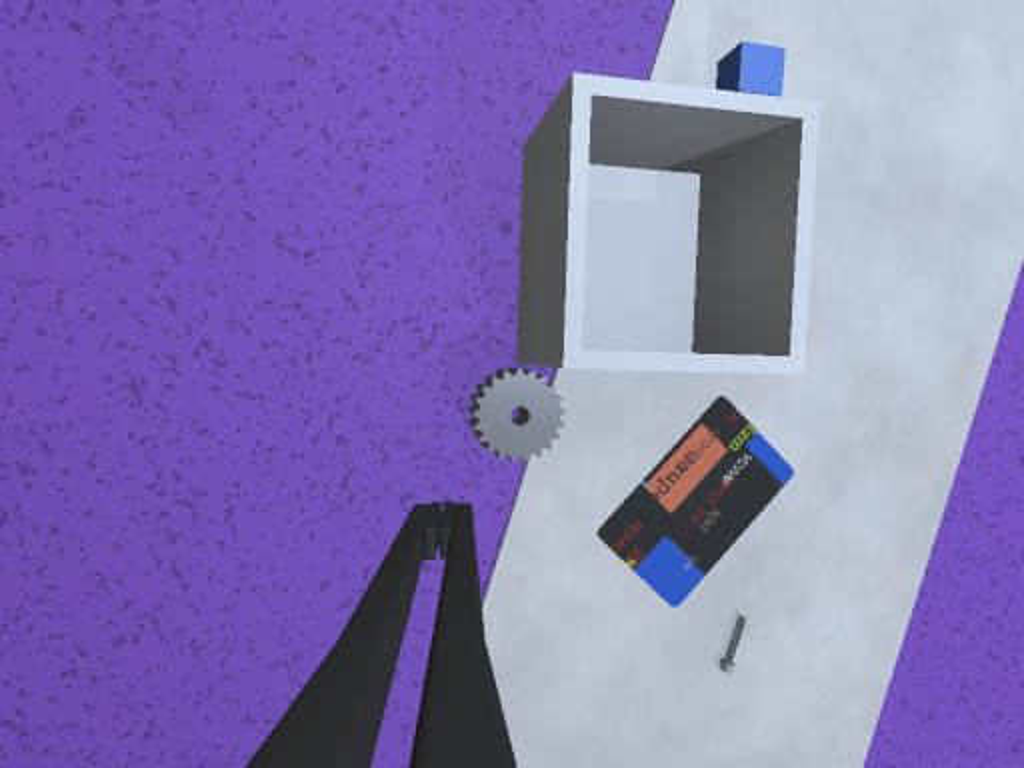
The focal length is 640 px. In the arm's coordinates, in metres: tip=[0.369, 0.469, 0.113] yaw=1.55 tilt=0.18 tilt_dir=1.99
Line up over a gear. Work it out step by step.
Gear: pixel (529, 419)
Where the gripper would land: (416, 435)
Offset right in the picture ≈ 0.044 m
Offset up in the picture ≈ 0.008 m
Picture right, in the arm's axes = (cos(yaw), sin(yaw)) = (cos(1.55), sin(1.55)) = (0.021, 1.000)
Picture up, in the arm's axes = (-sin(yaw), cos(yaw)) = (-1.000, 0.021)
Move = offset right × picture right + offset up × picture up = 0.044 × (0.021, 1.000) + 0.008 × (-1.000, 0.021) = (-0.007, 0.044) m
New position = tip + move = (0.369, 0.469) + (-0.007, 0.044) = (0.362, 0.513) m
Distance to move = √((-0.007)² + 0.044²) = 0.045 m
Already lined up (within 0.02 m)? 0.045 ≥ 0.02, so no
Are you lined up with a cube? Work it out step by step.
Cube: pixel (753, 69)
Where the gripper would land: (416, 435)
Offset right in the picture ≈ 0.140 m
Offset up in the picture ≈ 0.149 m
Picture right, in the arm's axes = (cos(yaw), sin(yaw)) = (cos(1.55), sin(1.55)) = (0.021, 1.000)
Picture up, in the arm's axes = (-sin(yaw), cos(yaw)) = (-1.000, 0.021)
Move = offset right × picture right + offset up × picture up = 0.140 × (0.021, 1.000) + 0.149 × (-1.000, 0.021) = (-0.146, 0.143) m
New position = tip + move = (0.369, 0.469) + (-0.146, 0.143) = (0.223, 0.612) m
Distance to move = √((-0.146)² + 0.143²) = 0.204 m
Lined up (within 0.02 m)? 0.204 ≥ 0.02, so no
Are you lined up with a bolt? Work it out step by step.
Bolt: pixel (733, 647)
Where the gripper would land: (416, 435)
Offset right in the picture ≈ 0.142 m
Offset up in the picture ≈ -0.104 m
Picture right, in the arm's axes = (cos(yaw), sin(yaw)) = (cos(1.55), sin(1.55)) = (0.021, 1.000)
Picture up, in the arm's axes = (-sin(yaw), cos(yaw)) = (-1.000, 0.021)
Move = offset right × picture right + offset up × picture up = 0.142 × (0.021, 1.000) + (-0.104) × (-1.000, 0.021) = (0.107, 0.140) m
New position = tip + move = (0.369, 0.469) + (0.107, 0.140) = (0.476, 0.609) m
Distance to move = √(0.107² + 0.140²) = 0.176 m
Lined up (within 0.02 m)? 0.176 ≥ 0.02, so no
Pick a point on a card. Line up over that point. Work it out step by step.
Card: pixel (697, 503)
Where the gripper would land: (416, 435)
Offset right in the picture ≈ 0.126 m
Offset up in the picture ≈ -0.036 m
Picture right, in the arm's axes = (cos(yaw), sin(yaw)) = (cos(1.55), sin(1.55)) = (0.021, 1.000)
Picture up, in the arm's axes = (-sin(yaw), cos(yaw)) = (-1.000, 0.021)
Move = offset right × picture right + offset up × picture up = 0.126 × (0.021, 1.000) + (-0.036) × (-1.000, 0.021) = (0.039, 0.125) m
New position = tip + move = (0.369, 0.469) + (0.039, 0.125) = (0.408, 0.594) m
Distance to move = √(0.039² + 0.125²) = 0.131 m
Already lined up (within 0.02 m)? 0.131 ≥ 0.02, so no
